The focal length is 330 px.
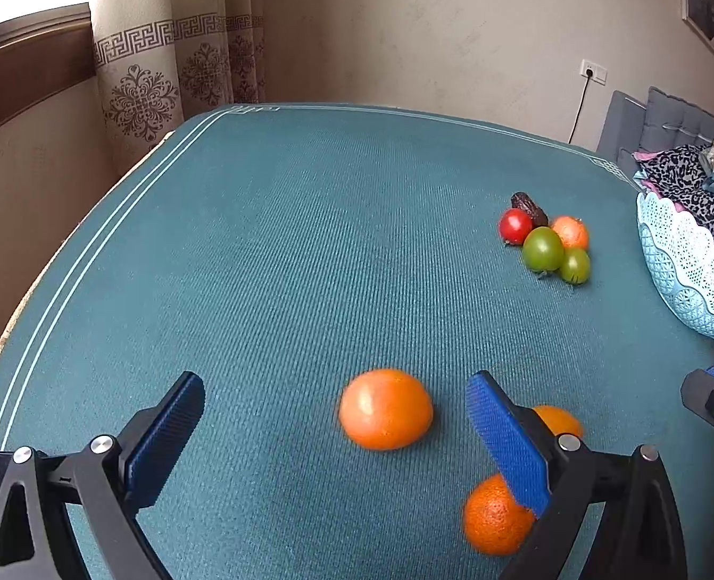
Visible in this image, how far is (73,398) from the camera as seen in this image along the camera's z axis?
13.1cm

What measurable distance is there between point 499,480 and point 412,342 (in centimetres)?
9.3

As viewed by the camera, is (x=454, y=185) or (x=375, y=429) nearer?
(x=375, y=429)

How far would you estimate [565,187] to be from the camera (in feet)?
1.153

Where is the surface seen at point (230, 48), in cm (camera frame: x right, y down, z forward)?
(-37.3, -74.3, 74.4)

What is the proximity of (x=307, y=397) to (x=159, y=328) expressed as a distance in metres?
0.100

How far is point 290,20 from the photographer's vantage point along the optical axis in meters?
0.978

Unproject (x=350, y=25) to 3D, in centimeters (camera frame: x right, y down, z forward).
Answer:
(-0.1, -107.4, 101.1)

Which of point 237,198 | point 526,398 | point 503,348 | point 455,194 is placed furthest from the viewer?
point 455,194

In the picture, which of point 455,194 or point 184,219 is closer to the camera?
point 184,219

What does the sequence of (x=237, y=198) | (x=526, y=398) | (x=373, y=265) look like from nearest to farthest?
(x=526, y=398) < (x=373, y=265) < (x=237, y=198)

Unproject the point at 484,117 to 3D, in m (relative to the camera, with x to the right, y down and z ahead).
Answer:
(0.612, -0.796, 1.297)

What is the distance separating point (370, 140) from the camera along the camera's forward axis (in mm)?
362

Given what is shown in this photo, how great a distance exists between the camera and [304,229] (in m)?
0.240

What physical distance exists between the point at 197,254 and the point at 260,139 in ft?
0.657

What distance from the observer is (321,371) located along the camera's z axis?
16.8 centimetres

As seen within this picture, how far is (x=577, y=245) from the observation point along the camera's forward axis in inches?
9.14

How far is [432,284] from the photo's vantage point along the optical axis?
0.711 ft

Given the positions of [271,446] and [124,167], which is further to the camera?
[124,167]

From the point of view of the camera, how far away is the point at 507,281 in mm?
225

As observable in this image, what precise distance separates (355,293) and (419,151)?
0.772 feet

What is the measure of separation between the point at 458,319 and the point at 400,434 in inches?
3.72

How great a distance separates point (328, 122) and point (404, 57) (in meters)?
1.072
